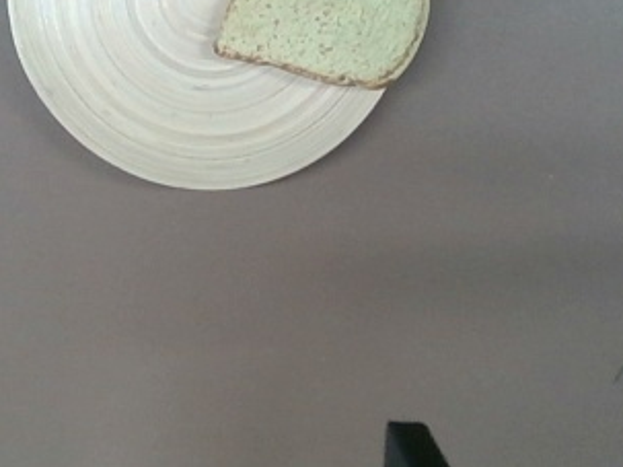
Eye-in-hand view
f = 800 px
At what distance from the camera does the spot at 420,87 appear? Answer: 64.5 centimetres.
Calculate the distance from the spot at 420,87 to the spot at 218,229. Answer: 19.8 centimetres.
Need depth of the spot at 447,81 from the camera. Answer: 64.6 centimetres.
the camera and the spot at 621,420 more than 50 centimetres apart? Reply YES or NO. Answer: YES.
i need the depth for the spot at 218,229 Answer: 65.7 centimetres.
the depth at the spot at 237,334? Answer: 67.7 centimetres.
